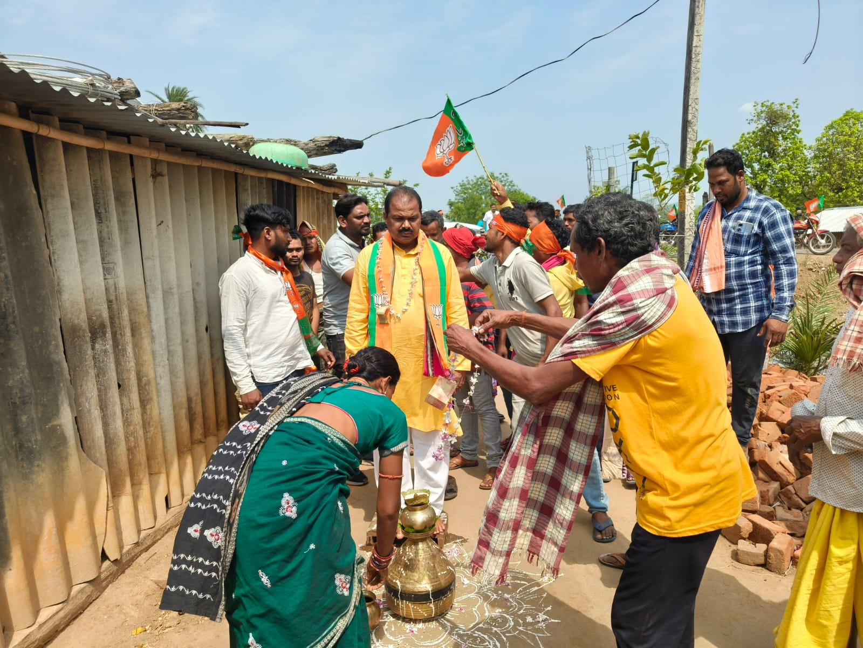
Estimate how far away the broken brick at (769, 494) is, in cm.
447.7
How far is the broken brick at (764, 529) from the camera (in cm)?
386.7
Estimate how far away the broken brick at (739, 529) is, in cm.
394.7
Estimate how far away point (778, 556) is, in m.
3.613
